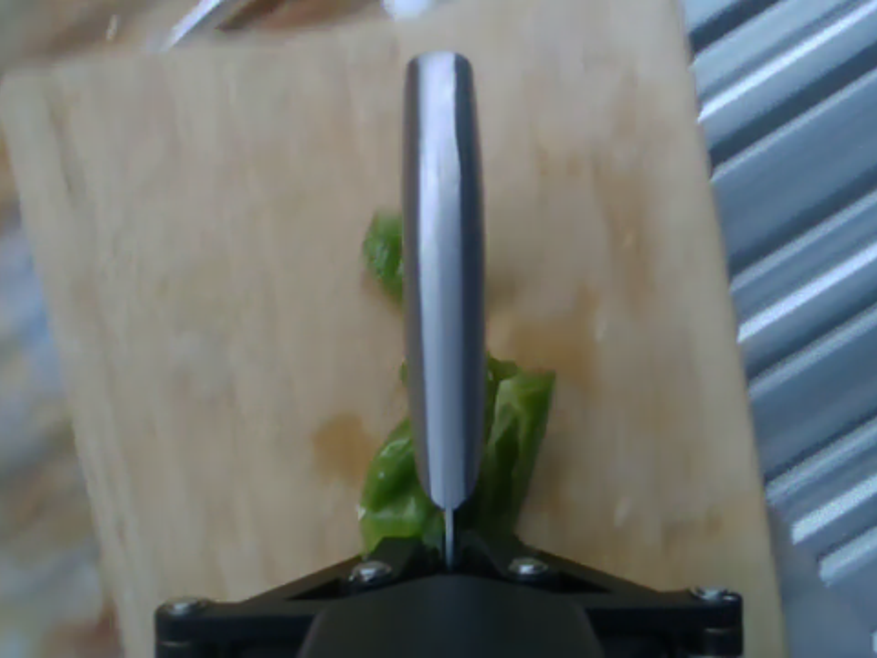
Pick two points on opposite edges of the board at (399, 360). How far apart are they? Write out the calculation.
Actual size ≈ 23.4 cm
Opposite edges: (71, 410), (731, 311)
Size in the image = √((731 - 71)² + (410 - 311)²) = 667 px
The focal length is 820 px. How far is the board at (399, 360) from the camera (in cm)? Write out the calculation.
Depth = focal length · actual size / size in the image = 820 · 23.4 / 667 = 28.8 cm
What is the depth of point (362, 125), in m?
0.28
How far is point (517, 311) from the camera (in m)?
0.29
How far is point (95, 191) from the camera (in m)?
0.28
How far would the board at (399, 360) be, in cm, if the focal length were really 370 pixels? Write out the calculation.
Depth = focal length · actual size / size in the image = 370 · 23.4 / 667 = 13.0 cm
